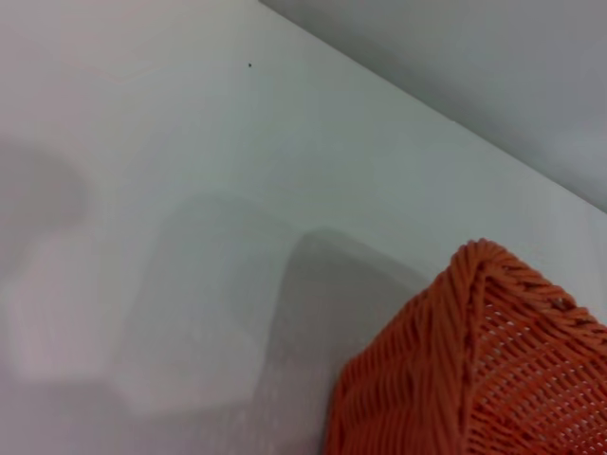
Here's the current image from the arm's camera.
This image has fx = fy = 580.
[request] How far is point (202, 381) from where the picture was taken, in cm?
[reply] ~22.4 centimetres
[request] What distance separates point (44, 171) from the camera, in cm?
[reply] ~21.4 centimetres
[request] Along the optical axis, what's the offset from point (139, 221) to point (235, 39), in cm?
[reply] ~7.0 centimetres
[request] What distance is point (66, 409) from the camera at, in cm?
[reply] ~19.0 centimetres
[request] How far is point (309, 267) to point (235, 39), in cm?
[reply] ~12.5 centimetres
